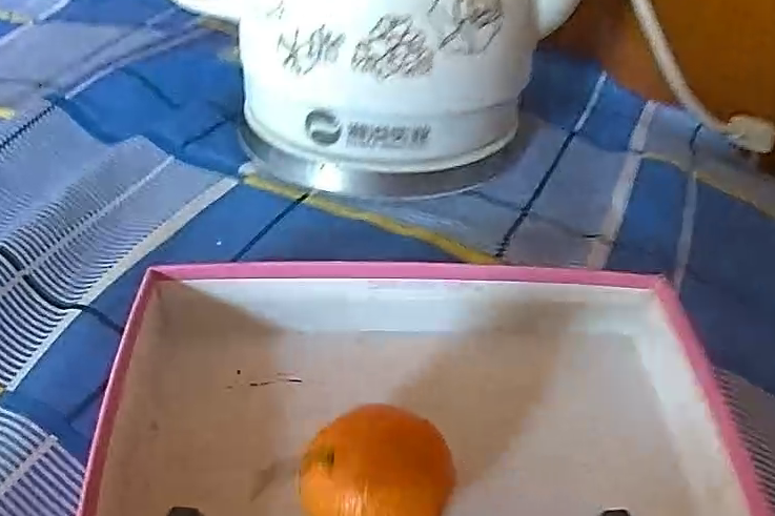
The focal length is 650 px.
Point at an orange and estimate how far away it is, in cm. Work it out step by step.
Pixel: (376, 480)
Endpoints: (305, 448), (444, 513)
Span in pixels = √((444 − 305)² + (513 − 448)²) = 153 px
True span ≈ 4.0 cm
Distance = focal length × true span ÷ span in pixels = 650 × 4.0 ÷ 153 = 17.0 cm
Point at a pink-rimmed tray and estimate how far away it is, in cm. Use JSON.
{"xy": [403, 272], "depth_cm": 22.4}
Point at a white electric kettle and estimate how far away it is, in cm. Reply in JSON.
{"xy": [385, 7], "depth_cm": 23.8}
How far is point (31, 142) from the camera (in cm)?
29.5
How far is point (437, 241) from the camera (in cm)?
28.1
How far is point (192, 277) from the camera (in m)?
0.216
